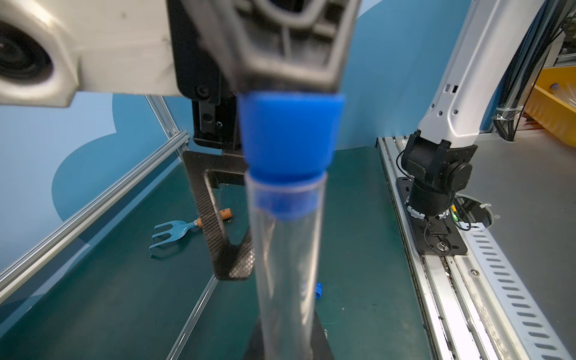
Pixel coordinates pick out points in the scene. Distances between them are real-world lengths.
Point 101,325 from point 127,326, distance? 52 mm or so.
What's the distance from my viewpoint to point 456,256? About 324 mm from the camera.
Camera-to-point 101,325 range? That's 337 mm.
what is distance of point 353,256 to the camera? Close to 353 mm.
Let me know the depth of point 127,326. About 328 mm.
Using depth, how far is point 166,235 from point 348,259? Roughly 394 mm in a straight line.
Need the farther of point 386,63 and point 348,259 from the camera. That's point 386,63.
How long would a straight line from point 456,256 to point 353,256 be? It comes to 159 mm.
